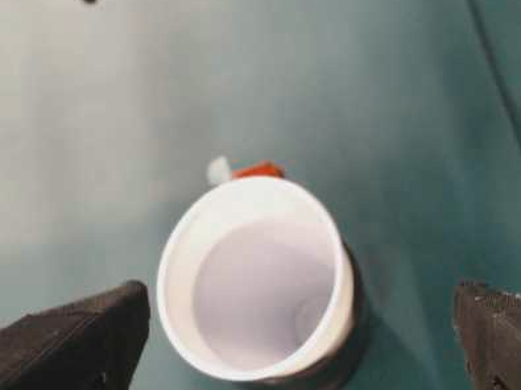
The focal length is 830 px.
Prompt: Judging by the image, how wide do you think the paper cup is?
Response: 8.2 cm.

